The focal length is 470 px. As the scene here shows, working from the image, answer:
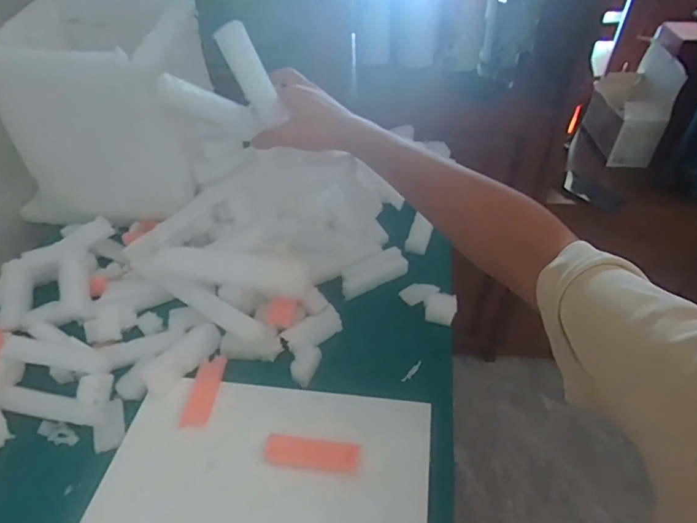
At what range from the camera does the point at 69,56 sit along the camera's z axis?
1.778 ft

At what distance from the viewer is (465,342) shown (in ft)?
4.472

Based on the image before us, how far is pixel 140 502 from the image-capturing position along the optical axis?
1.371 feet

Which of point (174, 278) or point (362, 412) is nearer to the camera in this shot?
point (362, 412)

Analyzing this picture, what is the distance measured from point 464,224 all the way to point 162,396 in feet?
1.160

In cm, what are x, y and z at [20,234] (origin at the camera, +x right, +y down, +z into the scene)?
(-49.5, -4.1, 73.9)

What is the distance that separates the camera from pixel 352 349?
55.5 cm

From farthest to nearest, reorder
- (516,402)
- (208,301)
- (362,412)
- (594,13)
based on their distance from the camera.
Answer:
(516,402), (594,13), (208,301), (362,412)

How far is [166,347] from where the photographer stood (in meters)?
0.542

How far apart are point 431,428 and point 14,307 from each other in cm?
51.4

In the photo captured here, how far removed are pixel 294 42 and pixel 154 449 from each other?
0.834 metres

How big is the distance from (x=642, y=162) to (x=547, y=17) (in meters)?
0.422

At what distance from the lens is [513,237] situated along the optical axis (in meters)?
0.394

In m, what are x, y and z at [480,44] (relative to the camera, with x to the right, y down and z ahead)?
(0.263, -0.432, 0.921)

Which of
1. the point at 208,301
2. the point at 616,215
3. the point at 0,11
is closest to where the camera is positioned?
the point at 208,301

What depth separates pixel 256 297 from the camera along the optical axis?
567mm

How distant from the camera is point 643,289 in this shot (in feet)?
1.013

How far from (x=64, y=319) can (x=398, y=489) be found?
1.431 feet

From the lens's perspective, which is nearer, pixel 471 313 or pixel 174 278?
pixel 174 278

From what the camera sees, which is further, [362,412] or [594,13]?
[594,13]

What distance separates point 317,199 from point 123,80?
264mm

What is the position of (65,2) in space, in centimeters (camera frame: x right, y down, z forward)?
(-38.2, -35.2, 65.8)

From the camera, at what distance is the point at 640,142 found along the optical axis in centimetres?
105.8
